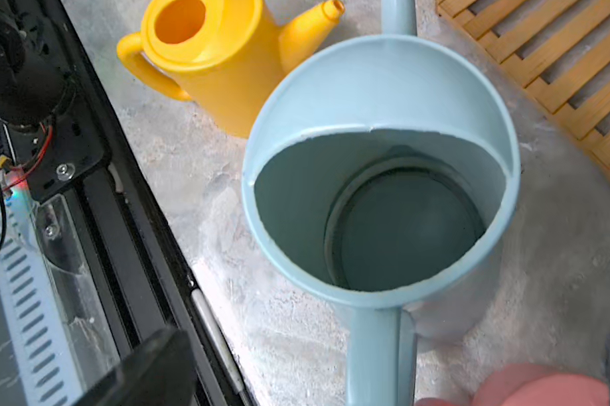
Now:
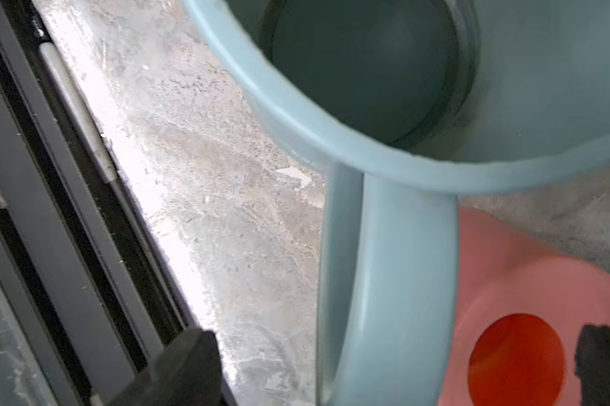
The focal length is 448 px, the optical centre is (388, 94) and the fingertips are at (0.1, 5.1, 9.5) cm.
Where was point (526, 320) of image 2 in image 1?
out of view
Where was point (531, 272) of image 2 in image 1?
[530, 390]
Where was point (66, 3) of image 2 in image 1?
[206, 258]
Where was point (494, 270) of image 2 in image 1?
[502, 400]
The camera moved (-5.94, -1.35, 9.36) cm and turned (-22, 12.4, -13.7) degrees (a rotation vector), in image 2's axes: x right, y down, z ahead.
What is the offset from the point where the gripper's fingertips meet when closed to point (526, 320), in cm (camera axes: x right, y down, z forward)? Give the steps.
Match in image 1: out of view, so can't triangulate
Depth ≈ 17.5 cm
Right of the camera ≈ 5.4 cm
Down from the camera ≈ 8.2 cm
From the fingertips = (right, down, depth) - fingertips = (5.4, 8.2, 17.5) - (0.1, 5.1, 9.5) = (5.3, 3.1, 8.0) cm
Between the fingers? no
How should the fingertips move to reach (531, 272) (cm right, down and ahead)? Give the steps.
Match in image 1: (530, 390)
Lens distortion: small
With the camera's turn undone = (530, 390) rotated by (22, -12.4, 13.7) degrees = (373, 190)
Shift in x = 373 - 531 = -158 px
Pixels from centre = 373 - 388 = -15 px
Depth = (focal length * move right - pixels from centre * move ahead) / shift = (448 * (-5.94) - (-15) * 9.36) / (-158) = (-2661.12 - (-140.4)) / (-158) = -2520.72 / (-158) = 16.0 cm
Right of the camera ≈ 5.1 cm
Down from the camera ≈ 5.9 cm
From the fingertips = (right, down, depth) - fingertips = (5.1, 5.9, 16.0) - (0.1, 5.1, 9.5) = (5.0, 0.8, 6.5) cm
Between the fingers? no
